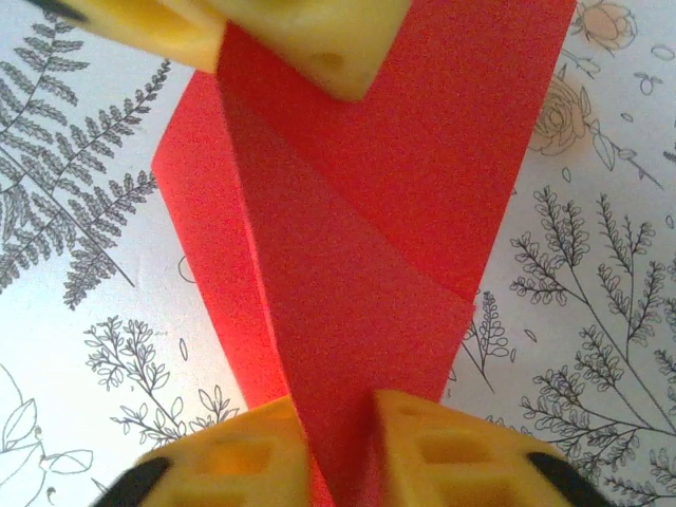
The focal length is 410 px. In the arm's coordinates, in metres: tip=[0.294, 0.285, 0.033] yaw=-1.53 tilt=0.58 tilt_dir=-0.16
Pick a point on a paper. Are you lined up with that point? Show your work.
Paper: pixel (45, 354)
Spot straight below the gripper: (346, 410)
Error right in the picture ≈ -0.075 m
Error up in the picture ≈ 0.013 m
Picture right, in the arm's axes = (cos(yaw), sin(yaw)) = (cos(-1.53), sin(-1.53)) = (0.041, -0.999)
Picture up, in the arm's axes = (-sin(yaw), cos(yaw)) = (0.999, 0.041)
Move = error right × picture right + error up × picture up = -0.075 × (0.041, -0.999) + 0.013 × (0.999, 0.041) = (0.010, 0.075) m
New position = tip + move = (0.294, 0.285) + (0.010, 0.075) = (0.304, 0.360) m
Length of the move = √(0.010² + 0.075²) = 0.076 m
Lined up (within 0.02 m)? 0.076 ≥ 0.02, so no
